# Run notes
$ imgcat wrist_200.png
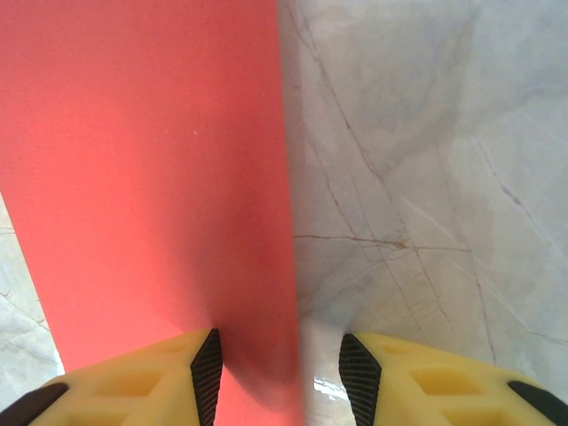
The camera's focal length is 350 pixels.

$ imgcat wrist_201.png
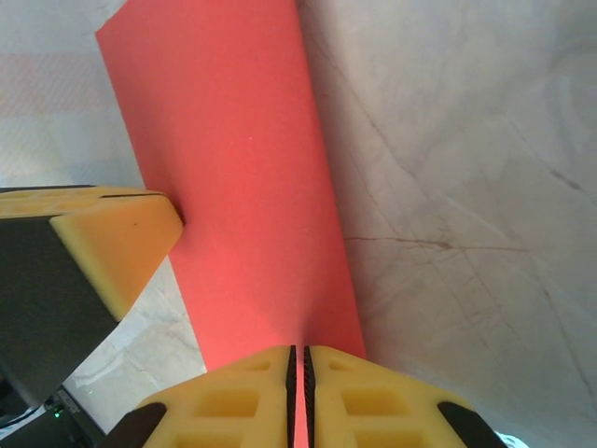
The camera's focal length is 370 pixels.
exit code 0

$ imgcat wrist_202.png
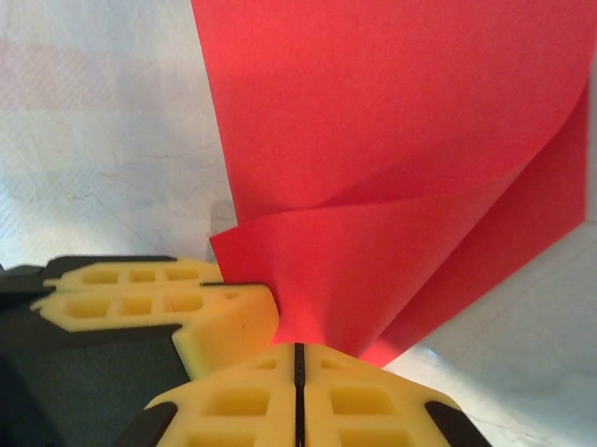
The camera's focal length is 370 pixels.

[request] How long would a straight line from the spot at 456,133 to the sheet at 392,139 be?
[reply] about 15 millimeters
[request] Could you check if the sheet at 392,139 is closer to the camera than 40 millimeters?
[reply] no
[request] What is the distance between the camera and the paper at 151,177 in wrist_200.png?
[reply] about 84 millimeters
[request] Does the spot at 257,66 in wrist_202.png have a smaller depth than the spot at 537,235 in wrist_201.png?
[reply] no
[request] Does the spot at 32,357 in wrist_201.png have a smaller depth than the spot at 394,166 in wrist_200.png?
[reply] no
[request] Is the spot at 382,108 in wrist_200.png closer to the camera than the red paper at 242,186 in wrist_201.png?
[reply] yes
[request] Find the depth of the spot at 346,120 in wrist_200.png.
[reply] about 70 millimeters
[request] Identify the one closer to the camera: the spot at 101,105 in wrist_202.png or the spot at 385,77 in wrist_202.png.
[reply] the spot at 385,77 in wrist_202.png
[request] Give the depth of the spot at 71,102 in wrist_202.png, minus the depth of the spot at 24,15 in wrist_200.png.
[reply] 103 millimeters
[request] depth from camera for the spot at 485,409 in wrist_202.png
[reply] about 90 millimeters
